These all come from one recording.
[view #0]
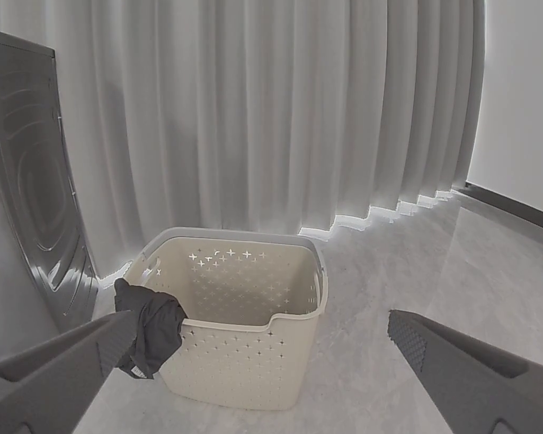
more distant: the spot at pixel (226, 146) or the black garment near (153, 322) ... the spot at pixel (226, 146)
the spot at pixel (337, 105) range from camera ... 41.4 inches
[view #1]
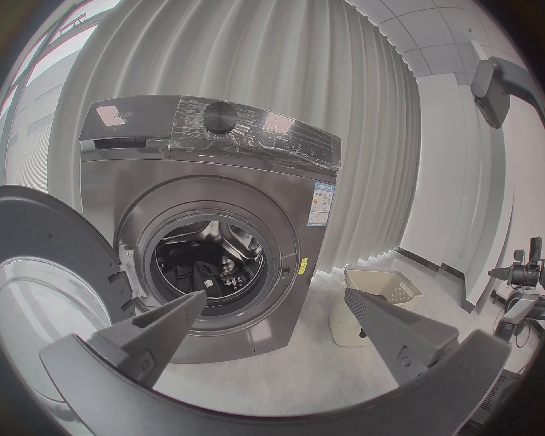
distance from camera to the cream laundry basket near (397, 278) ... 24.8 inches
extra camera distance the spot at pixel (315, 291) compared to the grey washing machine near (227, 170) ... 27.5 inches
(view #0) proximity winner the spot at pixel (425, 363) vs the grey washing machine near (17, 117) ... the spot at pixel (425, 363)
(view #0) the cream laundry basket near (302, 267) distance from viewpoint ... 25.7 inches
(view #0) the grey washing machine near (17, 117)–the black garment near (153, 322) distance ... 20.0 inches
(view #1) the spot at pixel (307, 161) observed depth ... 11.8 inches
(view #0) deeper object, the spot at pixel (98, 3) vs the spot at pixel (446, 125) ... the spot at pixel (446, 125)
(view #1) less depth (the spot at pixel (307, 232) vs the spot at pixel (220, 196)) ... the spot at pixel (220, 196)
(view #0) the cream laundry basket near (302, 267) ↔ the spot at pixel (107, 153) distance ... 29.4 inches
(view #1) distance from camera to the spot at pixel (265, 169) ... 11.0 inches
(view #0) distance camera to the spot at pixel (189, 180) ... 38.4 inches
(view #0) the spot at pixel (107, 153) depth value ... 33.3 inches
